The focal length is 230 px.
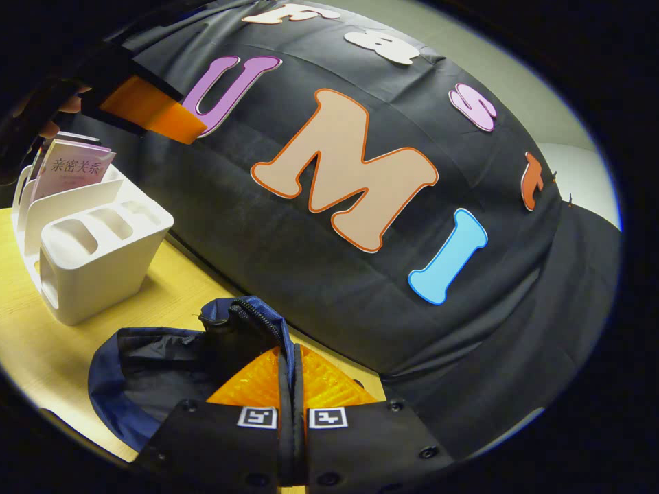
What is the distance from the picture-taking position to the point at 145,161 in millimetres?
406

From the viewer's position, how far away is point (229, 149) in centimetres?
44.5

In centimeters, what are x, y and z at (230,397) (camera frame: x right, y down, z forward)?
(-4.0, 7.5, 6.8)

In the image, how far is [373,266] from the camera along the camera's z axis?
559 mm

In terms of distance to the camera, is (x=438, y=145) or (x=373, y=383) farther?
(x=373, y=383)

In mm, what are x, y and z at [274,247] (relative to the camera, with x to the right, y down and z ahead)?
(-138, 1, 540)

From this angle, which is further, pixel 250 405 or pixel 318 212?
pixel 318 212

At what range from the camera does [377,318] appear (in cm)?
62.2

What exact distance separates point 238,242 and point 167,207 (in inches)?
9.92

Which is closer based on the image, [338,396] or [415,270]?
[338,396]

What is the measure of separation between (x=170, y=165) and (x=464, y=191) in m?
0.777

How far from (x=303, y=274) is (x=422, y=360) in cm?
59.3

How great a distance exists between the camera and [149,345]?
0.195m

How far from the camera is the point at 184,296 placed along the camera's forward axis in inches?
17.17

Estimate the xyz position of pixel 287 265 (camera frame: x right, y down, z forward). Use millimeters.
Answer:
(-106, 55, 559)

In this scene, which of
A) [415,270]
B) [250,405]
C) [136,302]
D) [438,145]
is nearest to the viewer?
[250,405]

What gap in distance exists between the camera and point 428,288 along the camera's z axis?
1.920 feet

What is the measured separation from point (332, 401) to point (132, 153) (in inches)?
28.37

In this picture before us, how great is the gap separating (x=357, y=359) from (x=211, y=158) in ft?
2.780

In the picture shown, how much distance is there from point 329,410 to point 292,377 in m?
0.038

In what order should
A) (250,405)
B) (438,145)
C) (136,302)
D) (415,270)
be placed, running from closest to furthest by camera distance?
1. (250,405)
2. (136,302)
3. (438,145)
4. (415,270)

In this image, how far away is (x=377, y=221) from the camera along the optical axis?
1.677 feet

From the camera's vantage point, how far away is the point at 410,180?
18.60 inches
